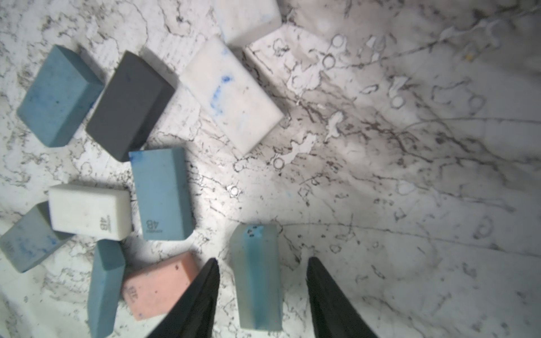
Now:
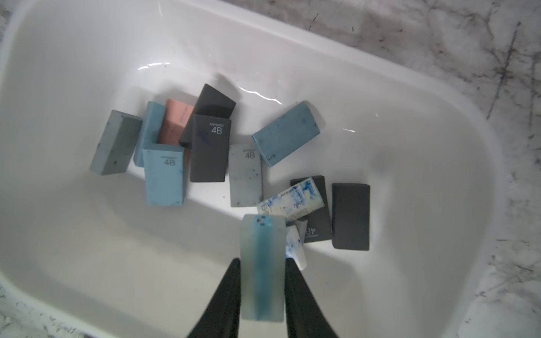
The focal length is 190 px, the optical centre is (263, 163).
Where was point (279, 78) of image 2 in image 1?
out of view
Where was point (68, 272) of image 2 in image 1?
out of view
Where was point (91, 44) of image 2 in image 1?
out of view
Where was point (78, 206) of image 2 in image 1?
out of view
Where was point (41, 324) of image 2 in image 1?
out of view
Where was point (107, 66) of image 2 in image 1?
out of view
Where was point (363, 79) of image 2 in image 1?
out of view
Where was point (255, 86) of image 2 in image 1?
out of view
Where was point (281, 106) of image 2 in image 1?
out of view
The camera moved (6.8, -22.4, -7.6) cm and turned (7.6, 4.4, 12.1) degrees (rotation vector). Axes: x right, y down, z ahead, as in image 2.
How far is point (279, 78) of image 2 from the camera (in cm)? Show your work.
In image 1: out of view, so can't triangulate
Depth ≈ 12.7 cm
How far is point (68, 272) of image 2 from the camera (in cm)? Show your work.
In image 1: out of view, so can't triangulate
Depth ≈ 10.9 cm
